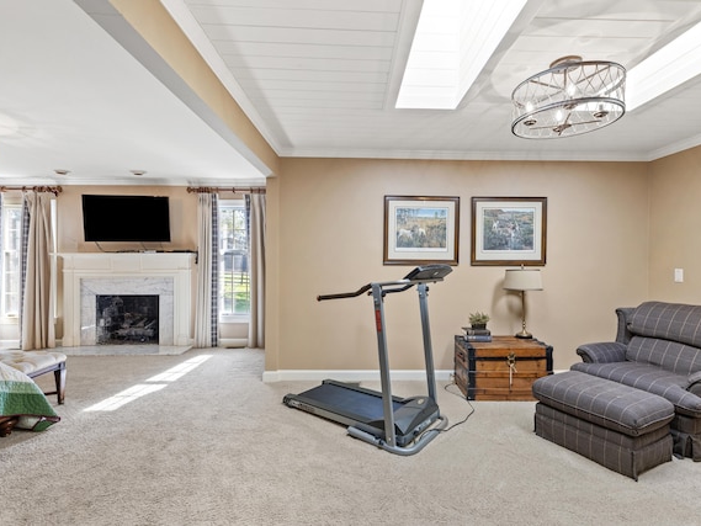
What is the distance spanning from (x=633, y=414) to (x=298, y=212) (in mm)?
3222

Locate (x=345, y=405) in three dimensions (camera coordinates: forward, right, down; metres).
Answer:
(3.06, -0.04, 1.20)

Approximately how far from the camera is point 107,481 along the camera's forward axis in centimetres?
219

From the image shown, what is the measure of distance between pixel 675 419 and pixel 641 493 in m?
0.71

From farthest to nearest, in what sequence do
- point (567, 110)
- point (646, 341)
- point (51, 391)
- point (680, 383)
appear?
point (51, 391) > point (646, 341) > point (680, 383) > point (567, 110)

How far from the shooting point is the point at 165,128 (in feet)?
11.2

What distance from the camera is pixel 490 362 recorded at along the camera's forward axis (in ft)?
11.0

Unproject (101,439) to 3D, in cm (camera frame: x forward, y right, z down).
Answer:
(271, -181, 128)

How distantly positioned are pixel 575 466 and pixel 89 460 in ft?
10.3

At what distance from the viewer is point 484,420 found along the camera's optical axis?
2931 mm

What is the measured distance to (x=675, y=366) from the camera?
2.75 metres

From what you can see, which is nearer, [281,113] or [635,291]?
[281,113]

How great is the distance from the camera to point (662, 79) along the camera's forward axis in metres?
2.42

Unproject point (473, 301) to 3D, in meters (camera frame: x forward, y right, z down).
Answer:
(3.94, 1.35, 0.42)

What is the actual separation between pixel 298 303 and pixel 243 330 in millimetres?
2091

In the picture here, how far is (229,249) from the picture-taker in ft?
18.8

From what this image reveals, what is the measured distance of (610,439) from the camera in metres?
2.21

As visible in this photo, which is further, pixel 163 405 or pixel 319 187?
pixel 319 187

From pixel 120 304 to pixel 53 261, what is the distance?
1.10m

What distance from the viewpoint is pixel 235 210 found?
18.8 ft

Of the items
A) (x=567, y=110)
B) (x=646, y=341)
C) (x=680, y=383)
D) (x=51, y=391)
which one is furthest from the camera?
(x=51, y=391)

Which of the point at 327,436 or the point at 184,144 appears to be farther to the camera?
the point at 184,144

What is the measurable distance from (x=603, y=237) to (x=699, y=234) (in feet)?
2.54
